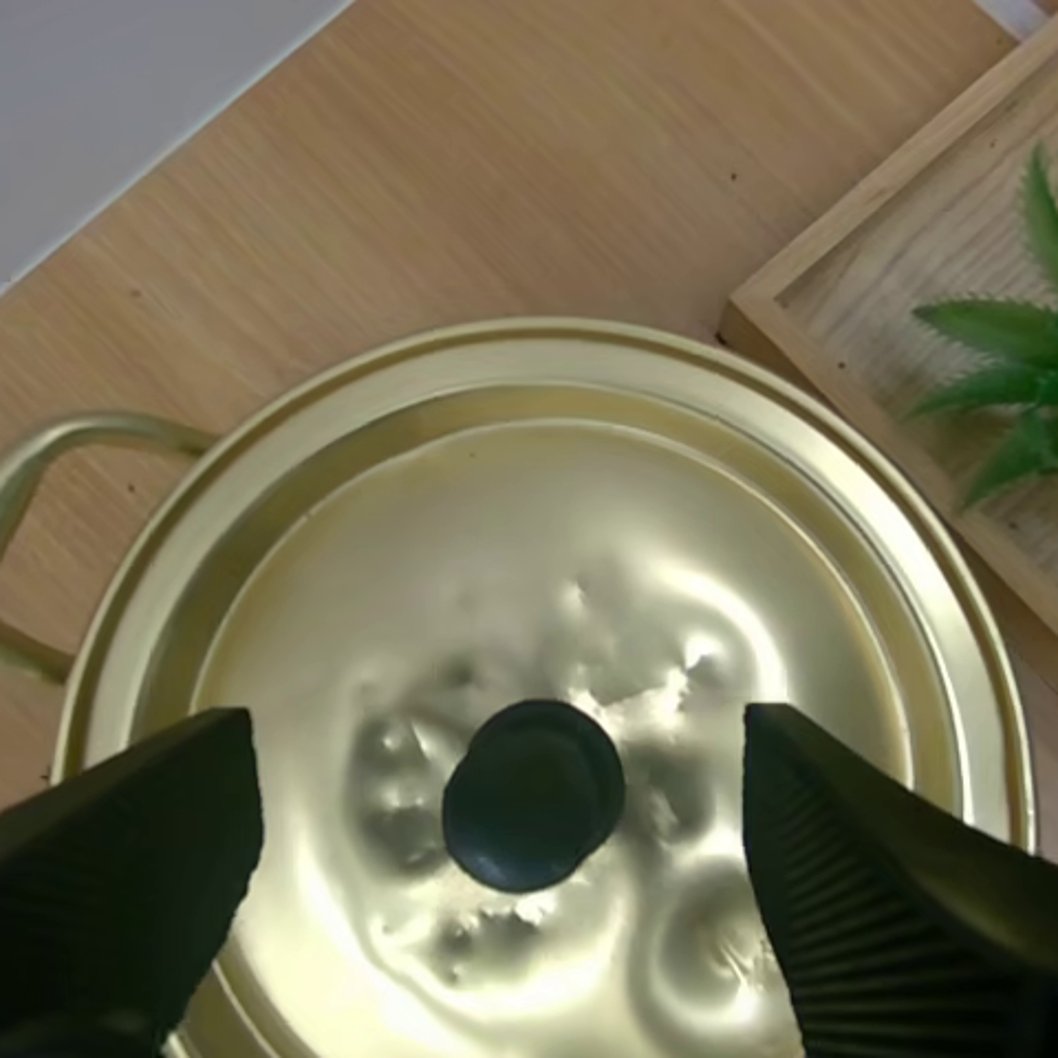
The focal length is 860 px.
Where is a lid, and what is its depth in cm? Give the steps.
Location: (598, 505)
Endpoints: (67, 688), (1015, 688)
Size in pixels = 1015 - 67 = 948 px
Physical size: about 16.6 cm
Depth = focal length * physical size / size in pixels = 860 * 16.6 / 948 = 15.1 cm
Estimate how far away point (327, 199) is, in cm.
24.3
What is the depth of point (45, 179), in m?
0.25
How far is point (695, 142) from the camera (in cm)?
24.2
